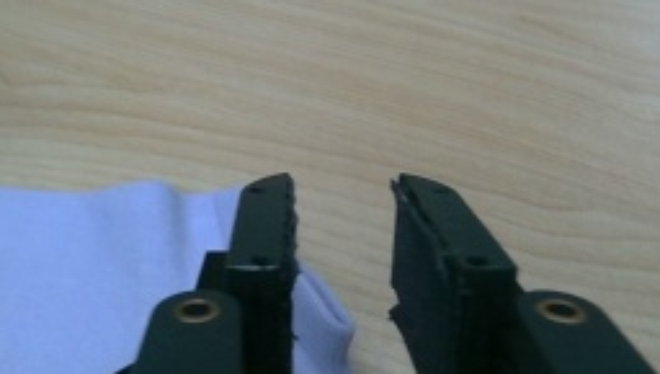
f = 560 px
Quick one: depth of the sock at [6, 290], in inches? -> Approx. 6.3 inches.
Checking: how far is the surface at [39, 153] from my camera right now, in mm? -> Approx. 196 millimeters.
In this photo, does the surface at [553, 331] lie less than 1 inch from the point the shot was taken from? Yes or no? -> No.
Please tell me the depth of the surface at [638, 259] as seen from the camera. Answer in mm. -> Approx. 168 millimeters.
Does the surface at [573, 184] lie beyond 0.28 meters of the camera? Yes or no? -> No.
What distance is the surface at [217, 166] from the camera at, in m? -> Approx. 0.191 meters.
